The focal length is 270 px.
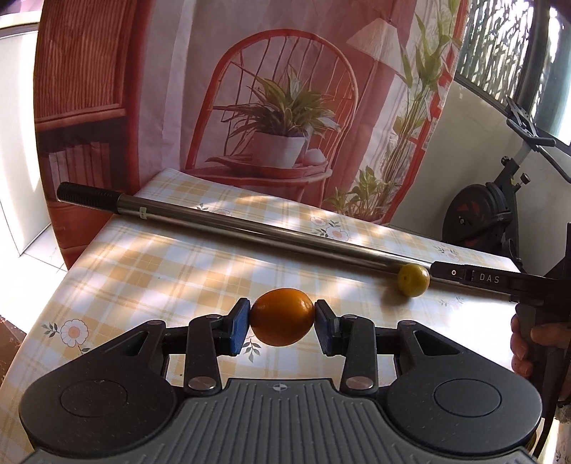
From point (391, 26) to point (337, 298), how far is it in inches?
27.80

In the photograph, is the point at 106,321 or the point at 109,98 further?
the point at 109,98

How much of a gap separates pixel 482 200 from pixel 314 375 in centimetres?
137.3

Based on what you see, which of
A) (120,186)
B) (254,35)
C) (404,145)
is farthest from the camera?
(404,145)

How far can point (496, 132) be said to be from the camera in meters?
1.111

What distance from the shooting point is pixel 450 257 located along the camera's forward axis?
468 millimetres

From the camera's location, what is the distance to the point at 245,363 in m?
0.219

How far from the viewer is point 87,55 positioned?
0.265 metres

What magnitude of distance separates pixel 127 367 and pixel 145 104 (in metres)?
0.480

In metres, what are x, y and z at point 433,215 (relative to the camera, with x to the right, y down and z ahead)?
(0.953, -0.167, 1.469)

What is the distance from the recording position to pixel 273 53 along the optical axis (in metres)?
0.443

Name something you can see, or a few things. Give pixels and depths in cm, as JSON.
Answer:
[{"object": "checked tablecloth", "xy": [150, 271], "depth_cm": 27.0}, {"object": "black grip", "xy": [86, 196], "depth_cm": 31.2}, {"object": "long metal pole", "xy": [249, 232], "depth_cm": 33.9}, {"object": "yellow lemon", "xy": [413, 281], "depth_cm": 32.0}, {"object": "exercise bike", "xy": [499, 200], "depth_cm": 95.9}]

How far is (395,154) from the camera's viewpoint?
86.2 centimetres

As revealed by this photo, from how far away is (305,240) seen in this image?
34.7cm

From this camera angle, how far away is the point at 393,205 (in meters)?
1.068

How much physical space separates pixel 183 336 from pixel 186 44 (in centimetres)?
48.4

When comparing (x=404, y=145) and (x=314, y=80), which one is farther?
(x=404, y=145)

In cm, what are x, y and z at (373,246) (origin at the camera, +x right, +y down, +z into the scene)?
(15.4, 0.8, 42.5)
